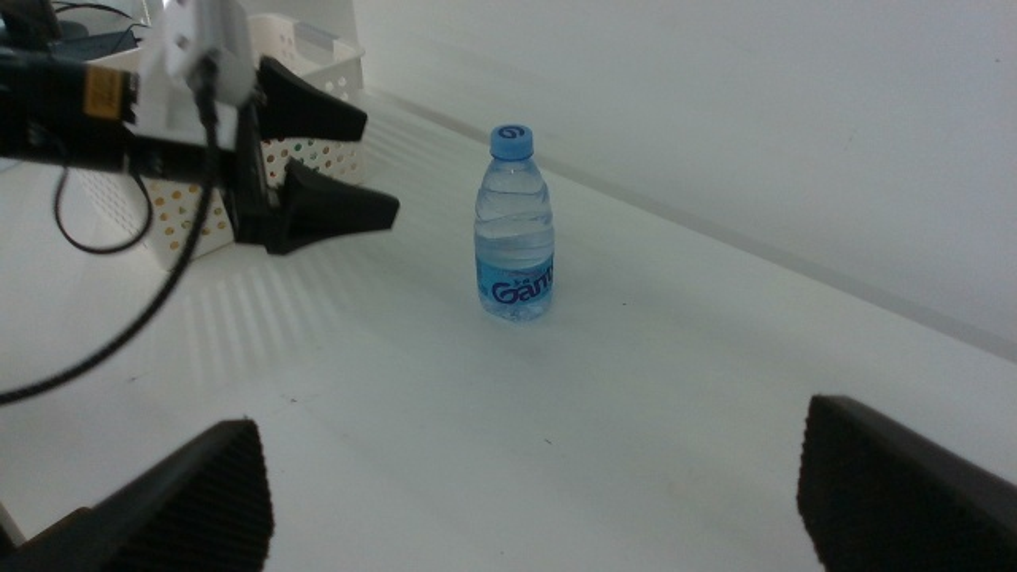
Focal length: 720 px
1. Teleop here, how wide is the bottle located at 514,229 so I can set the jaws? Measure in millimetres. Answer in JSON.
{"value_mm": 60}
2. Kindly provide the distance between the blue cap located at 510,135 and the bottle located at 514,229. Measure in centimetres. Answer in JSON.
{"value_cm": 7.2}
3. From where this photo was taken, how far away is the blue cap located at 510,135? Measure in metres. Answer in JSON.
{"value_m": 0.526}
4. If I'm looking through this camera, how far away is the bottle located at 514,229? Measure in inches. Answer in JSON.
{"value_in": 21.9}
